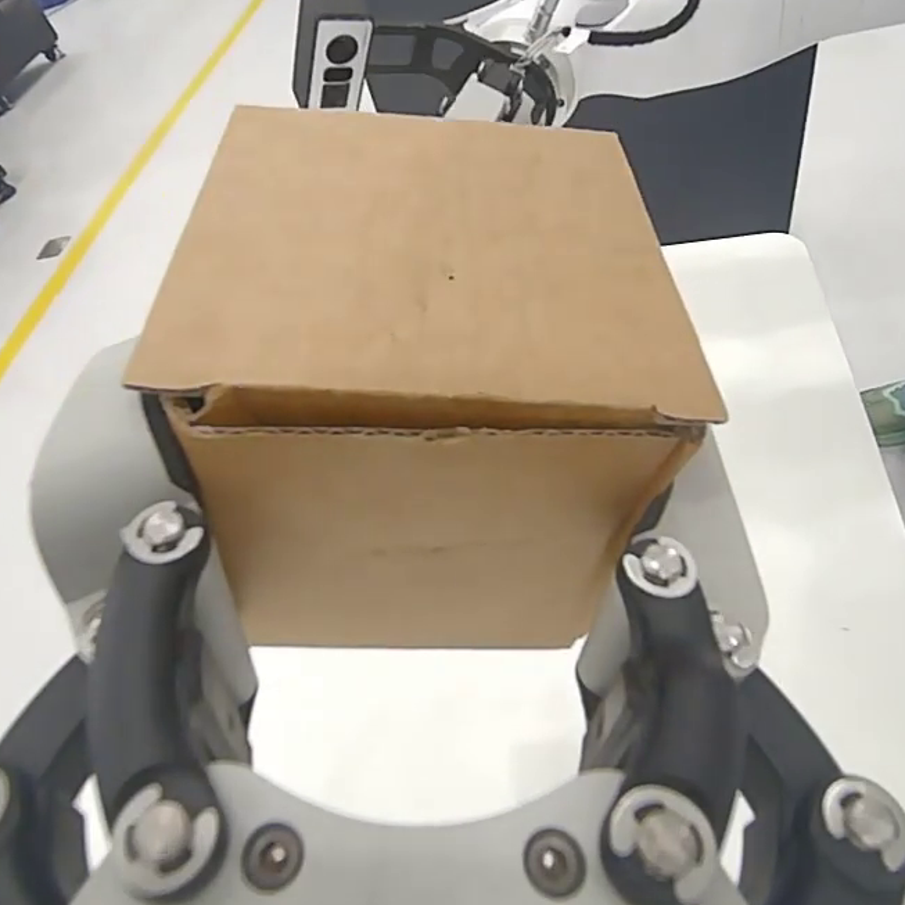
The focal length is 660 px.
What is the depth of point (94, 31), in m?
4.395
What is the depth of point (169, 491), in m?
0.086
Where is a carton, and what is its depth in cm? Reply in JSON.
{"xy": [422, 268], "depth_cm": 10.6}
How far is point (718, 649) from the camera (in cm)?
8.2
